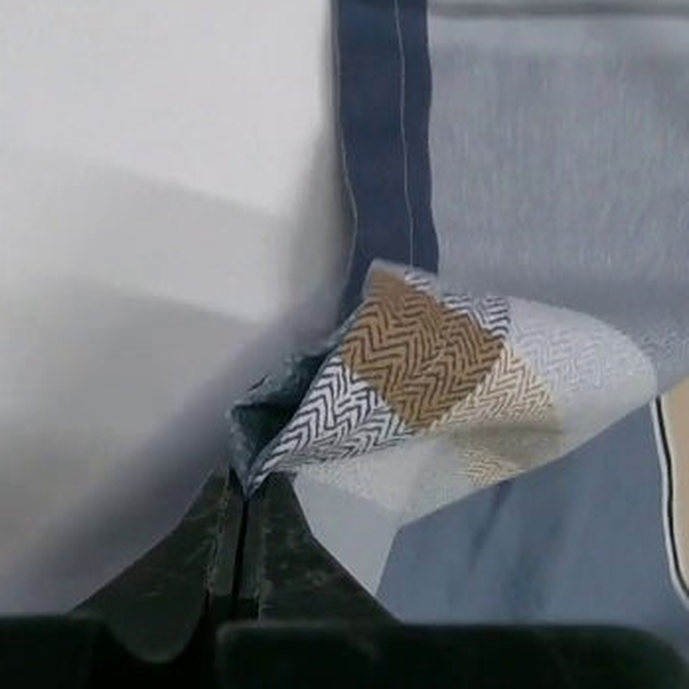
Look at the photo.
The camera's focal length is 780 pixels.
Operator: Sideways move to line up with the cloth at (583, 105), please. [centimeters] Use signs: + is right.
Robot: +10.2
Operator: How far forward of the tool tip is the cloth at (583, 105), along the tool axis (centimeters)?
Robot: 14.5
